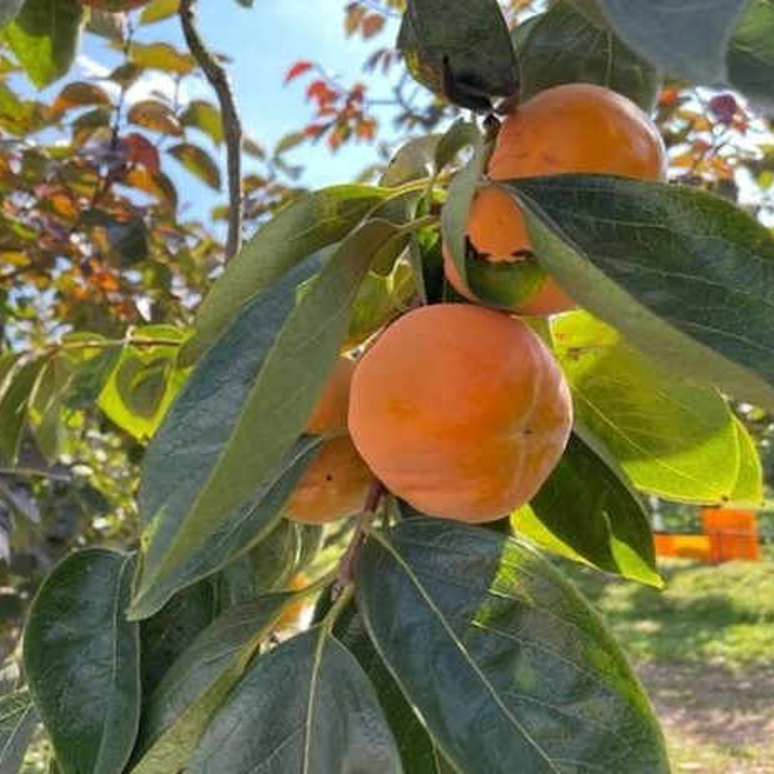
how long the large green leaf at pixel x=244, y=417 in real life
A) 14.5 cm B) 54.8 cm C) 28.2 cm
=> A
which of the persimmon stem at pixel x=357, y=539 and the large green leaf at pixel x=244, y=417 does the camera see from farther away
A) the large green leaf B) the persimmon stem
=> B
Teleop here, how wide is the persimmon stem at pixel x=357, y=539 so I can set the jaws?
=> 0.5 cm
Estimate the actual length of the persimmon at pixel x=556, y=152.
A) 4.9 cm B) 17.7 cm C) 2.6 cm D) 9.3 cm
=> D
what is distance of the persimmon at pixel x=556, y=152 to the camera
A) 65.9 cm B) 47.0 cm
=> A
